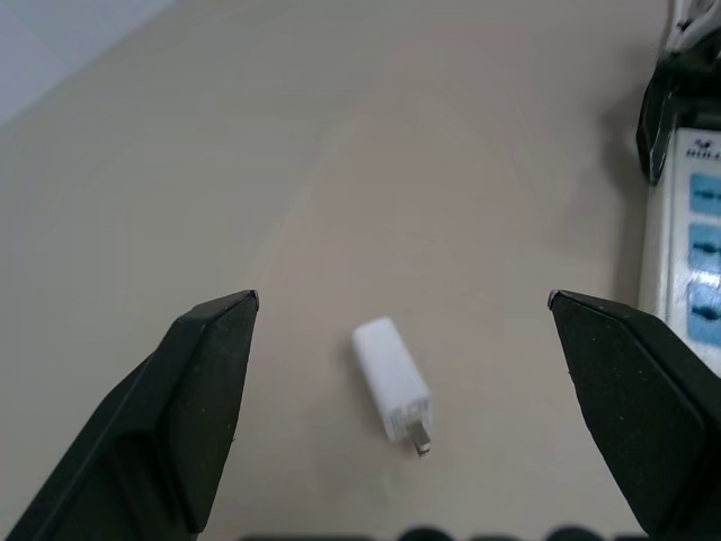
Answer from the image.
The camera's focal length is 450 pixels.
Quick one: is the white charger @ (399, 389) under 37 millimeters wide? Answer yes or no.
yes
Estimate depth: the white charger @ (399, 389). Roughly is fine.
The white charger @ (399, 389) sits about 199 millimeters away.
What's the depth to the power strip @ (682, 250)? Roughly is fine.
Close to 228 millimeters.
